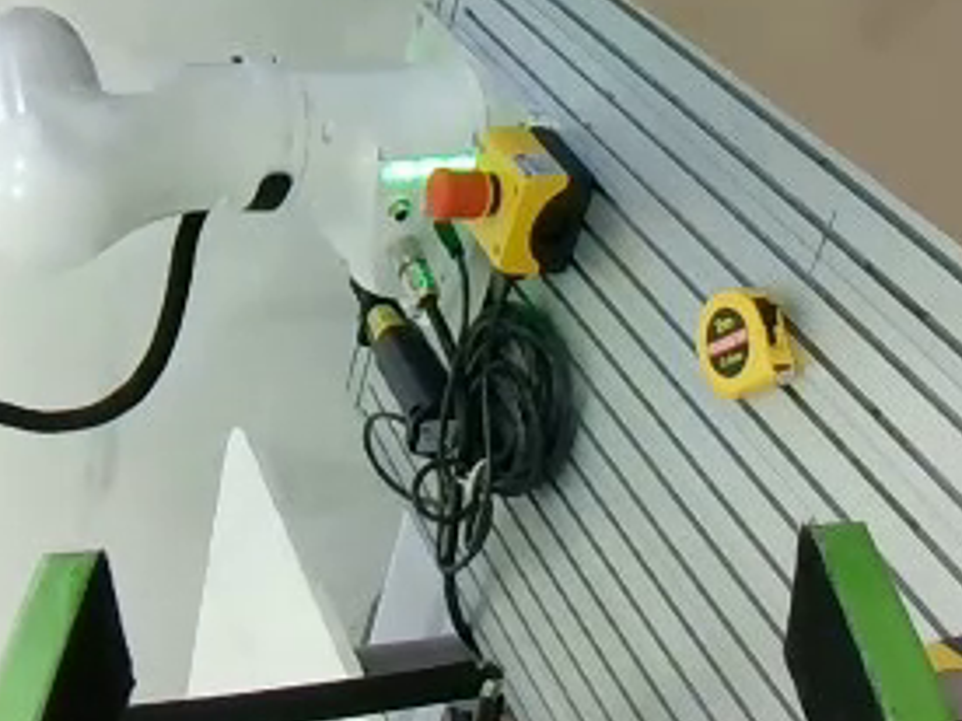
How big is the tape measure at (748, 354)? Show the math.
Real size: about 5.9 cm
Opposite edges: (725, 291), (761, 389)
Apparent size = sqrt((761 - 725)^2 + (389 - 291)^2) = 104 px
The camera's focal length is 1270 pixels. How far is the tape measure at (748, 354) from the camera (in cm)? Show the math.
Depth = focal length * real size / apparent size = 1270 * 5.9 / 104 = 72.0 cm
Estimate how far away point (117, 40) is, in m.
1.999
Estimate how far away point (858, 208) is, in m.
0.633
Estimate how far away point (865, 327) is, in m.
0.625
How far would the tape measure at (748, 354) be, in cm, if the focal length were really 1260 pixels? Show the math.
Depth = focal length * real size / apparent size = 1260 * 5.9 / 104 = 71.5 cm
